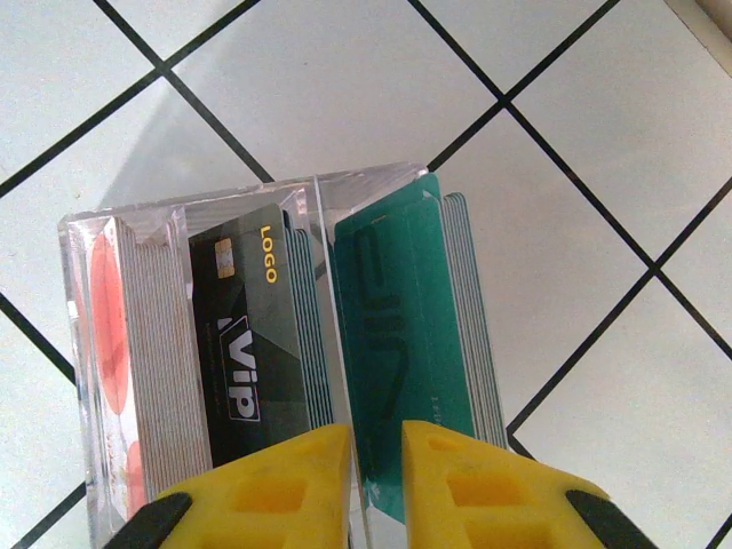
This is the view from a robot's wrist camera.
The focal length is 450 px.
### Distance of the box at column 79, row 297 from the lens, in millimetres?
161 millimetres

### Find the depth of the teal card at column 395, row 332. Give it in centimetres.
11.5 centimetres

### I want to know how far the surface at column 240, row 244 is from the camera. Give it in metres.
0.123 metres

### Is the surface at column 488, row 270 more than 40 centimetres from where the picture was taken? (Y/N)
N

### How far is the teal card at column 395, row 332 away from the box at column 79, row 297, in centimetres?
12.0 centimetres

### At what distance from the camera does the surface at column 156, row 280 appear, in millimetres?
115 millimetres

